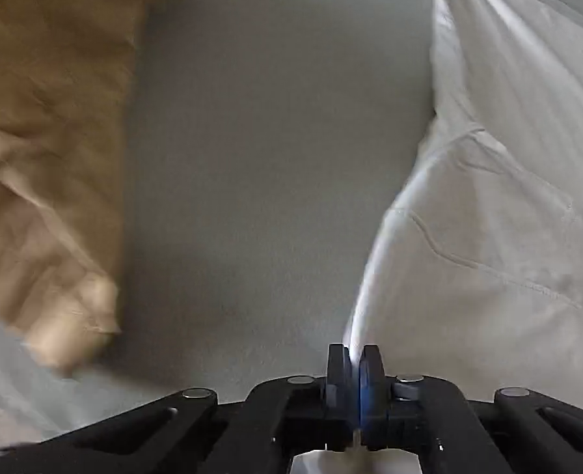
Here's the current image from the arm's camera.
Query: farther from camera: point 101,28 or the tan garment @ 2,71?
1. point 101,28
2. the tan garment @ 2,71
Result: 1
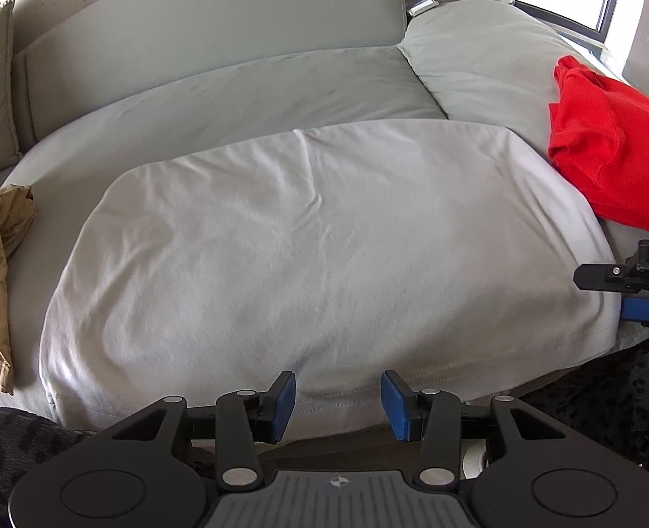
Query: farther from camera: point 450,352 or the white T-shirt @ 317,250?
1. the white T-shirt @ 317,250
2. point 450,352
Result: 1
